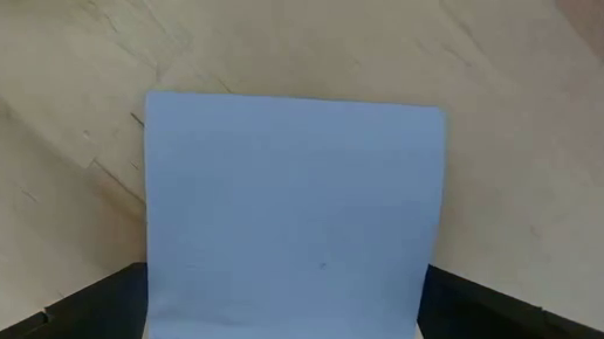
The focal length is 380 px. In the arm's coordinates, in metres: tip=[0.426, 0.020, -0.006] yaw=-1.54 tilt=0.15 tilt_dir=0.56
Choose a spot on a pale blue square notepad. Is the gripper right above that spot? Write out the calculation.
Pale blue square notepad: at (294, 228)
Spot straight below the gripper: (284, 278)
Offset right in the picture ≈ 0.002 m
Offset up in the picture ≈ 0.016 m
Picture right, in the arm's axes = (cos(yaw), sin(yaw)) = (cos(-1.54), sin(-1.54)) = (0.031, -1.000)
Picture up, in the arm's axes = (-sin(yaw), cos(yaw)) = (1.000, 0.031)
Move = offset right × picture right + offset up × picture up = 0.002 × (0.031, -1.000) + 0.016 × (1.000, 0.031) = (0.016, -0.002) m
New position = tip + move = (0.426, 0.020) + (0.016, -0.002) = (0.442, 0.018) m
Distance to move = √(0.016² + (-0.002)²) = 0.016 m
Lined up (within 0.02 m)? 0.016 < 0.02, so yes
